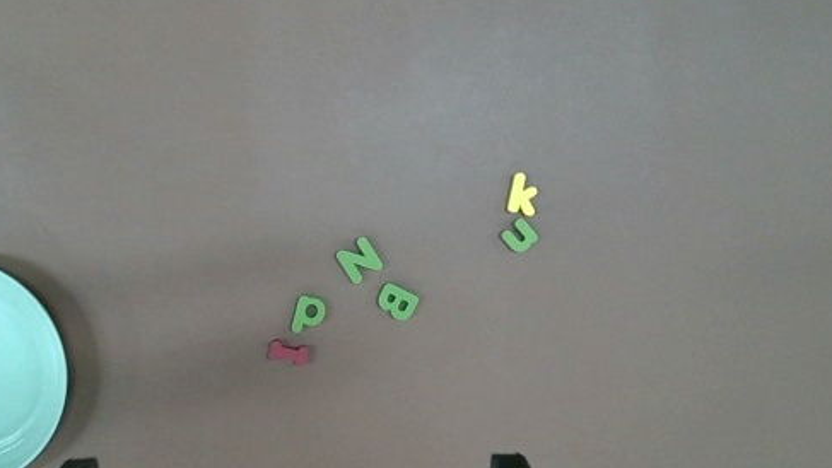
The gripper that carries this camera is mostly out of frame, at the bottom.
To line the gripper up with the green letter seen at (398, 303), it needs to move six centimetres right.
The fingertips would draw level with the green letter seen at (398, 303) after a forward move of thirty-nine centimetres.
